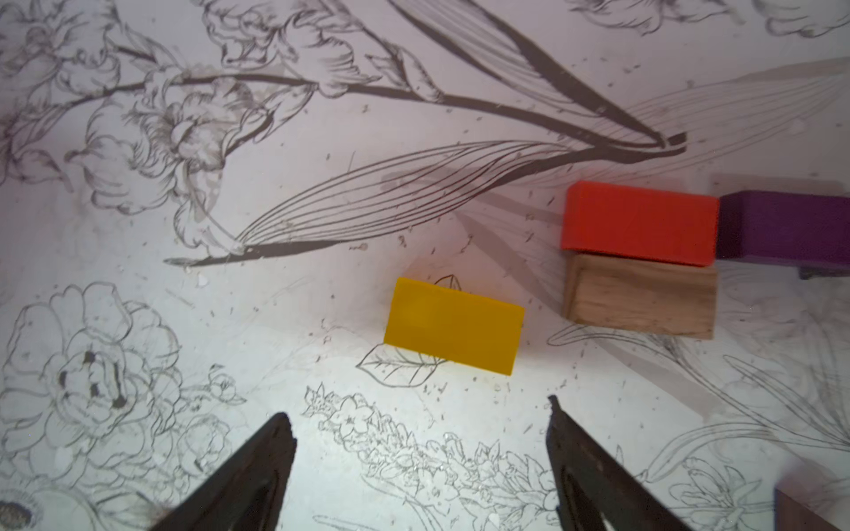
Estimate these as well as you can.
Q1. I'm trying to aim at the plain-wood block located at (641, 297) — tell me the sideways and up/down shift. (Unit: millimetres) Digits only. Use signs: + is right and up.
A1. (99, 15)

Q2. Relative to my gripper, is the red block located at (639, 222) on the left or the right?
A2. right

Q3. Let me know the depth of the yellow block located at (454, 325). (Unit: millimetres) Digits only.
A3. 137

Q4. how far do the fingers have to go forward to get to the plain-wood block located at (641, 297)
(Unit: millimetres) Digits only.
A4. 51

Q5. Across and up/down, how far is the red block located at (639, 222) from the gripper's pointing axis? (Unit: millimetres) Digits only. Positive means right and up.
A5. (98, 42)

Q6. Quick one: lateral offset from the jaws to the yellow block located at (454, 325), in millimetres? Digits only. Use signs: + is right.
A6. 16

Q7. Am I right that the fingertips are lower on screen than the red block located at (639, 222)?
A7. yes

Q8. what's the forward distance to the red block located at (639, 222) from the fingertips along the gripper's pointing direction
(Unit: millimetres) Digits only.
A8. 65

